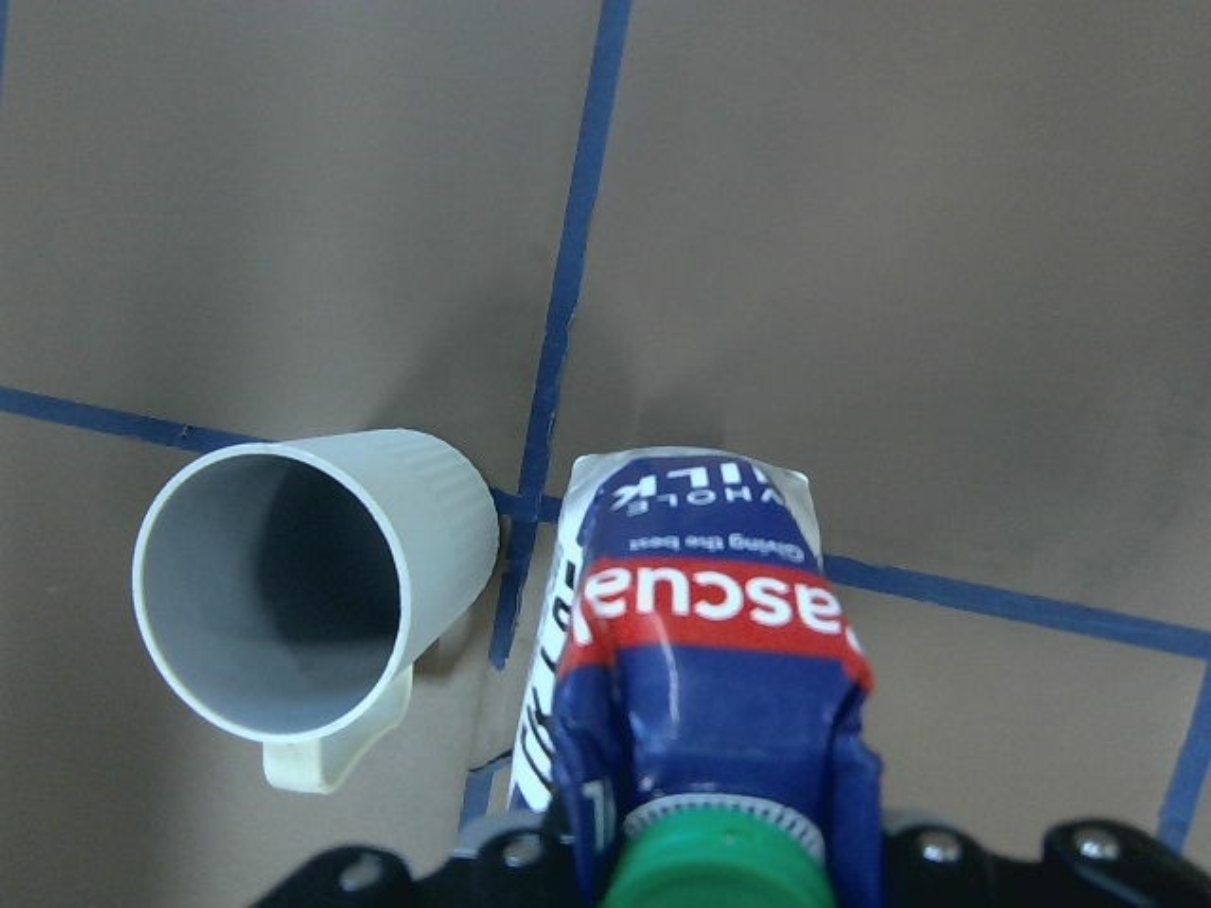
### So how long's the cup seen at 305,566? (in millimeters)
about 113mm

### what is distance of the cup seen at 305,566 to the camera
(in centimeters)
about 31.8cm

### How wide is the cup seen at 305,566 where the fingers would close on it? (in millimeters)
about 79mm

